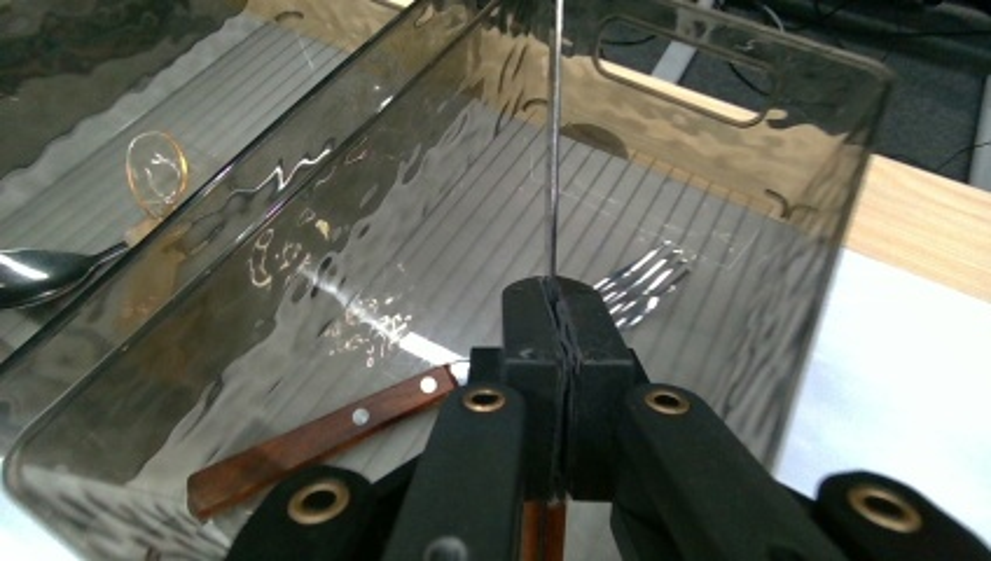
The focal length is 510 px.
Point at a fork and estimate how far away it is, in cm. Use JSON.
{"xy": [636, 288], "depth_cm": 22.6}
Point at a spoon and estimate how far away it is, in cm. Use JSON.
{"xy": [47, 269], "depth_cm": 21.5}
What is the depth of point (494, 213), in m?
0.25
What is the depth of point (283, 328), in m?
0.19
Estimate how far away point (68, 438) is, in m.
0.13
